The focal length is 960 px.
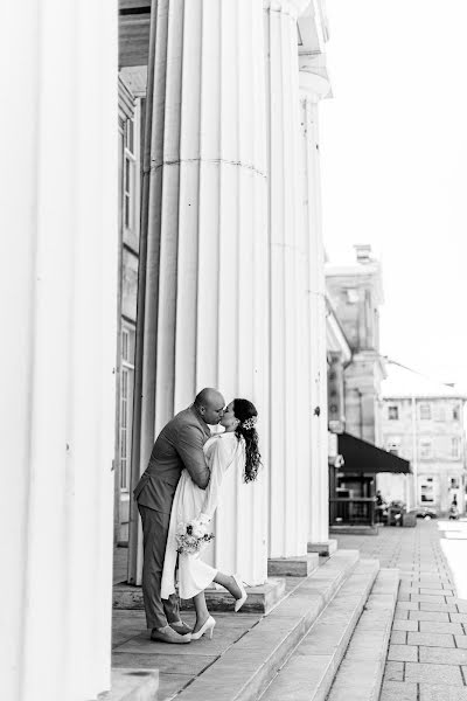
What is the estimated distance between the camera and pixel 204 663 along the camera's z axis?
17.2 ft

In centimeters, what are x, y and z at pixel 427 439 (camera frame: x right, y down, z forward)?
(1443, 663, 7150)

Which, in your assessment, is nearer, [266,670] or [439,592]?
[266,670]

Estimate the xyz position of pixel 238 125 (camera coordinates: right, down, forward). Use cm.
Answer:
(4, -177, 757)

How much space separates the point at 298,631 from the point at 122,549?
8446mm

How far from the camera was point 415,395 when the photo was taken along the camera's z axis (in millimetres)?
69875

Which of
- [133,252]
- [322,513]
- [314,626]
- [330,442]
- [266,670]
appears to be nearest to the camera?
[266,670]

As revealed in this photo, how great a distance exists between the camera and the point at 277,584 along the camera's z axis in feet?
25.0

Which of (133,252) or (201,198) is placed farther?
(133,252)

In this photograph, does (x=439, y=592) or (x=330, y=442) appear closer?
(x=439, y=592)

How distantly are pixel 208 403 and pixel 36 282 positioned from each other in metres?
2.78

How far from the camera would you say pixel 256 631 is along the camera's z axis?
6211 mm

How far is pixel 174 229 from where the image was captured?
7488 mm

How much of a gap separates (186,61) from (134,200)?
397 inches

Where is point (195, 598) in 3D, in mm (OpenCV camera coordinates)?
(-229, 1499, 5820)

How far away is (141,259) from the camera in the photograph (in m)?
7.68

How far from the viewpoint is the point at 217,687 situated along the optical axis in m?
4.64

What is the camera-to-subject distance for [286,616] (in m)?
6.86

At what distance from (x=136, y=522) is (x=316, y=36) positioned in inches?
328

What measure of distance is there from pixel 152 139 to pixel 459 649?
4809mm

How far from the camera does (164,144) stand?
7.70 metres

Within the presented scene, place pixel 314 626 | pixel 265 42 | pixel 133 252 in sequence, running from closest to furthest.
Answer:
pixel 314 626 → pixel 265 42 → pixel 133 252

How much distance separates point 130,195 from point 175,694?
13.8 m
